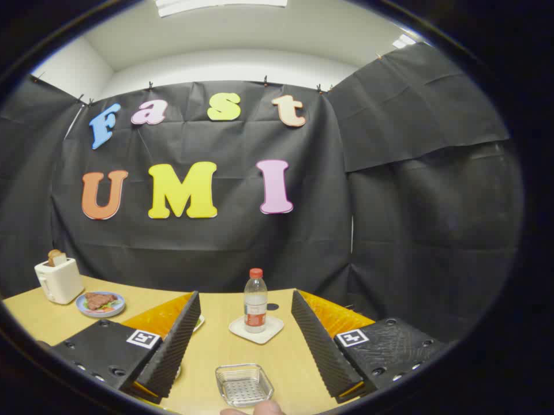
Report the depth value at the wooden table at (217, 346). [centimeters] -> It's about 31.5 cm away.
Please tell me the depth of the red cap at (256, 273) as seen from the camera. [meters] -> The depth is 0.410 m.
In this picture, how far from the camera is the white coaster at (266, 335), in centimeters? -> It's about 37.4 cm away.
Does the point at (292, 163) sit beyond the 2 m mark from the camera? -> no
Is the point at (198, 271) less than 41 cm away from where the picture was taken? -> no
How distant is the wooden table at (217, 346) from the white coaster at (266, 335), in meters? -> I get 0.134 m.
